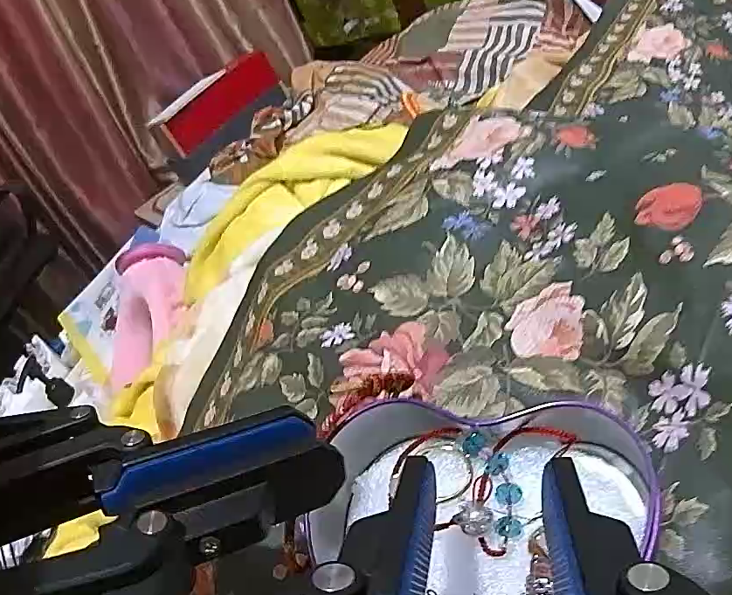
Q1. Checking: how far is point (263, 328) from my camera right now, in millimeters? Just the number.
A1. 274

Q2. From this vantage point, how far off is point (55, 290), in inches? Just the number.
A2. 61.4

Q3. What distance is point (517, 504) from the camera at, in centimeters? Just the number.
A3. 14.0

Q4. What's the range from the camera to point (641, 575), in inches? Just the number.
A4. 2.6

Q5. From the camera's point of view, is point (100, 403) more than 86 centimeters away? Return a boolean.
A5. false

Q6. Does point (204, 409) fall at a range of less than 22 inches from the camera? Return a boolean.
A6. true

